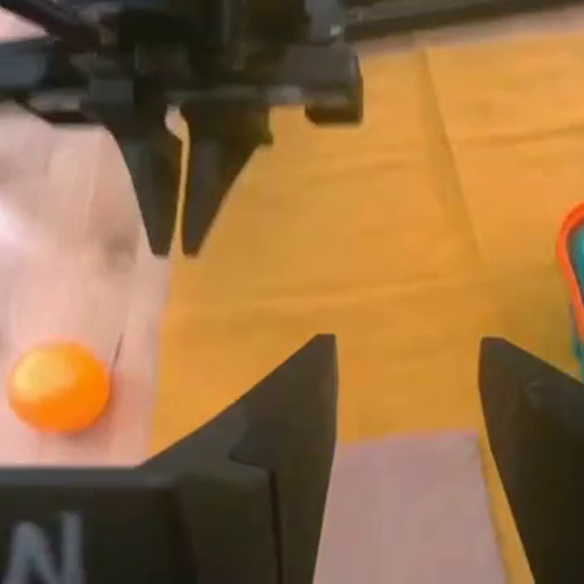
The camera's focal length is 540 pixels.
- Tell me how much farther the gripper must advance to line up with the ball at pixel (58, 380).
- ~6.6 in
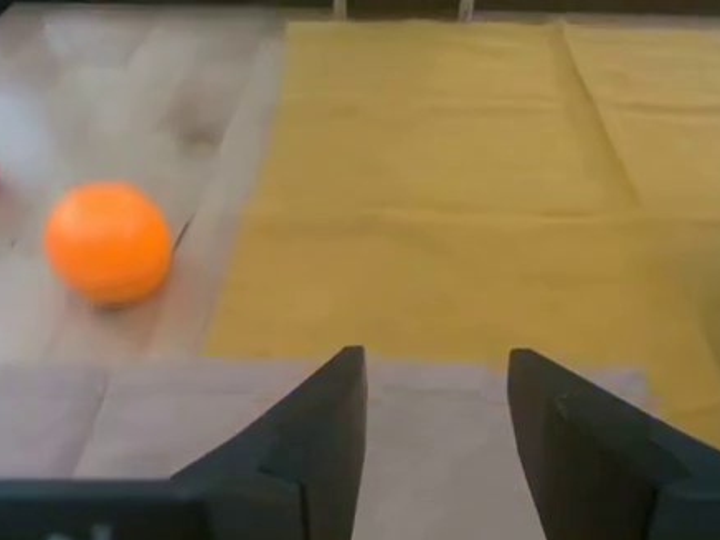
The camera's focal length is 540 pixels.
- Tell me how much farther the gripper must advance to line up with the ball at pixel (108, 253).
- ~5.0 in
